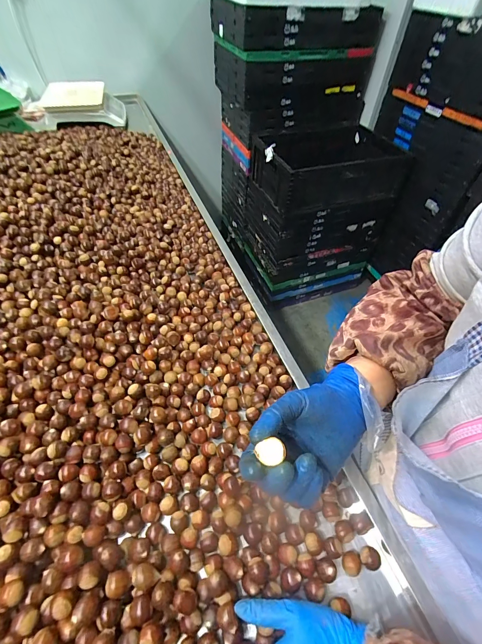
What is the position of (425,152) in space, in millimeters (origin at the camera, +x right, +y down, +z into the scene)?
(726, -664, 1184)

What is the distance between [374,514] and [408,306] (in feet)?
0.815

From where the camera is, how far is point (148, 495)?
1.233 ft

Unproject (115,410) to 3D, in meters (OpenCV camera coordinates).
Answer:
(-0.179, 0.126, 0.430)

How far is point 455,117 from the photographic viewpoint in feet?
3.345

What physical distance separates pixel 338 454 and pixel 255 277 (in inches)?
61.43

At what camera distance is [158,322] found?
528 millimetres

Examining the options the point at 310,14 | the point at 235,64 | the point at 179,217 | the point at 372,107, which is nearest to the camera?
the point at 179,217

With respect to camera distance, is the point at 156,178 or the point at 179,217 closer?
the point at 179,217

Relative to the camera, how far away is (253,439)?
8.91 inches

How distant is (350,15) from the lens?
41.04 inches

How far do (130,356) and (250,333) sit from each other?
206 mm

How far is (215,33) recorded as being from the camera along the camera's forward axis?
1126mm

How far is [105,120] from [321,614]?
1.411 metres

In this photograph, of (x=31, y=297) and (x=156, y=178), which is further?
(x=156, y=178)

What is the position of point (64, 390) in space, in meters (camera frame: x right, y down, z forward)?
(-0.258, 0.100, 0.441)

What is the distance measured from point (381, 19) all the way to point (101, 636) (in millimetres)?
1726

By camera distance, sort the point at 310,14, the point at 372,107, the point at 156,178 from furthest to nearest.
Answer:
the point at 372,107
the point at 310,14
the point at 156,178

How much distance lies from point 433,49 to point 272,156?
0.621 meters

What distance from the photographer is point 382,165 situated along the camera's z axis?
3.800ft

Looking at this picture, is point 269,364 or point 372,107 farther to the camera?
point 372,107

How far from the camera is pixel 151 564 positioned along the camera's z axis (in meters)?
0.323

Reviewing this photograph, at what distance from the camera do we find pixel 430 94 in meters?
1.080
